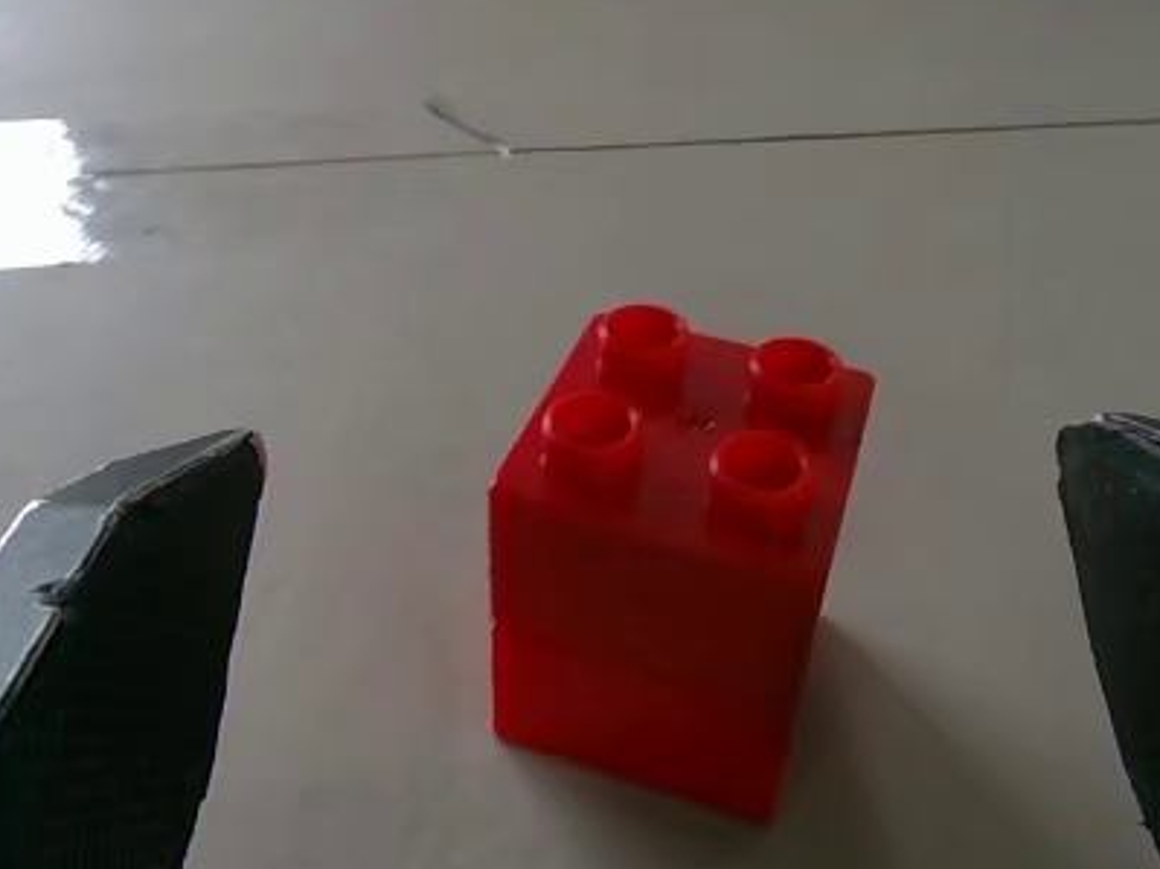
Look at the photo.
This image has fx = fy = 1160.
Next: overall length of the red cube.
around 48 millimetres

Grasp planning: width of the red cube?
around 31 millimetres

